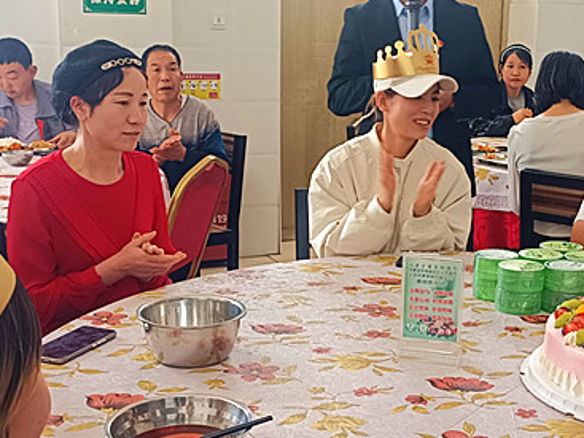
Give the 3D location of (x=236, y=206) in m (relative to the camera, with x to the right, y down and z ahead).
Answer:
(-0.27, -0.06, 4.32)

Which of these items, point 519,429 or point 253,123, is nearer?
point 519,429

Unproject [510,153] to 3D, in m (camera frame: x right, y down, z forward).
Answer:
(0.98, -0.29, 3.86)

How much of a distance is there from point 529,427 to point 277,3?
443 centimetres

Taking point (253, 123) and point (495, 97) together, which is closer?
point (495, 97)

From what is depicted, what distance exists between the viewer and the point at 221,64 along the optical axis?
543 centimetres

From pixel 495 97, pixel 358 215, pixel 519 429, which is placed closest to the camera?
pixel 519 429

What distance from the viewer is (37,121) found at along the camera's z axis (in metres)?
4.83

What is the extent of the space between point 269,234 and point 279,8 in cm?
144

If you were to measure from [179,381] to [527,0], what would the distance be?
555 cm

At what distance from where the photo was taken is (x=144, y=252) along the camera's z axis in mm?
2191

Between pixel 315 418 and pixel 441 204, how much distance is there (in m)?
1.32

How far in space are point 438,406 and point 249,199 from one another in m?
4.25

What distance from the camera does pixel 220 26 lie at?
17.6 feet

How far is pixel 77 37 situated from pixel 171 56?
2.87 ft

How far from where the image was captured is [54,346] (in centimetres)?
173

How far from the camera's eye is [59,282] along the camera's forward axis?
224cm

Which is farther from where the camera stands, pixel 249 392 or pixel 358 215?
pixel 358 215

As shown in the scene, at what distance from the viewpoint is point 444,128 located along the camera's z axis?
350 centimetres

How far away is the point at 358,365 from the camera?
5.39ft

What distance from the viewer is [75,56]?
242 cm

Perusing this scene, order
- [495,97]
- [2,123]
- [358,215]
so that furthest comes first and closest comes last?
[2,123], [495,97], [358,215]

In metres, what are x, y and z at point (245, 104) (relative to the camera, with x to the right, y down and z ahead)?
(-0.28, -0.72, 5.52)
